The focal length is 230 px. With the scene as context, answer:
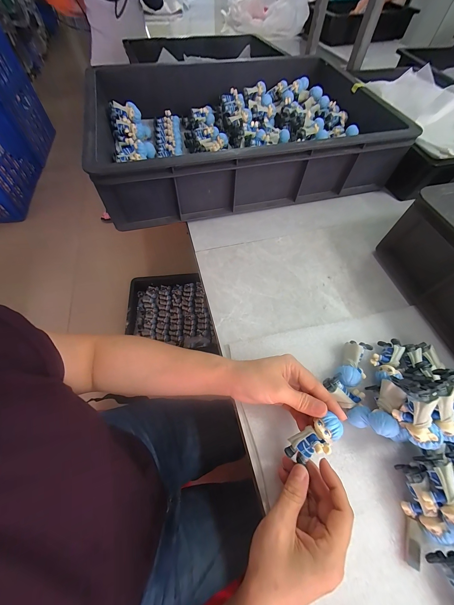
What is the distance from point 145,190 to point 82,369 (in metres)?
0.281

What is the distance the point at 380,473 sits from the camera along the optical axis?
0.257 m

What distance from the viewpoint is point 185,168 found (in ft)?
1.154

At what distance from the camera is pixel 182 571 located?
0.347m

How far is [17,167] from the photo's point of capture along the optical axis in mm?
1650

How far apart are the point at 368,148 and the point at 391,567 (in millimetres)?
582

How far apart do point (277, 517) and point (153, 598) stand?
302 mm

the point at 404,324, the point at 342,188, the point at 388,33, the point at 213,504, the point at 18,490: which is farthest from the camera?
the point at 388,33

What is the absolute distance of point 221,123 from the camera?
0.589 metres

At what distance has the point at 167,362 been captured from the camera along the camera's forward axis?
28.0 cm

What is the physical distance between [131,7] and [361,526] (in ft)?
5.626

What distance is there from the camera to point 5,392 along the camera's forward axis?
170mm

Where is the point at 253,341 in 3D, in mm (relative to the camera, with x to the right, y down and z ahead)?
(38, 56, 327)

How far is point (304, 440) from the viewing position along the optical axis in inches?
9.21

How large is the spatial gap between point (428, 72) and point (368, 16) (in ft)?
0.753

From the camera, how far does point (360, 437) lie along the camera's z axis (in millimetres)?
275

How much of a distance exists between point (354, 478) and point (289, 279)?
27.5cm

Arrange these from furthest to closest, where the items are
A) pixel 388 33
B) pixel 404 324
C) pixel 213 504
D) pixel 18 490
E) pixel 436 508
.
pixel 388 33
pixel 213 504
pixel 404 324
pixel 436 508
pixel 18 490

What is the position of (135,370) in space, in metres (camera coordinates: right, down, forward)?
(-0.114, 0.085, 0.285)

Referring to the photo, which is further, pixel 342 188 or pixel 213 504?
pixel 342 188

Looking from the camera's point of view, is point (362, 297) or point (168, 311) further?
point (168, 311)

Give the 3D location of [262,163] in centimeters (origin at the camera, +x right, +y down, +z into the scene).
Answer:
(6.0, -23.5, 38.5)

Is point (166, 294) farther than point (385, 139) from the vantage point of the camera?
Yes
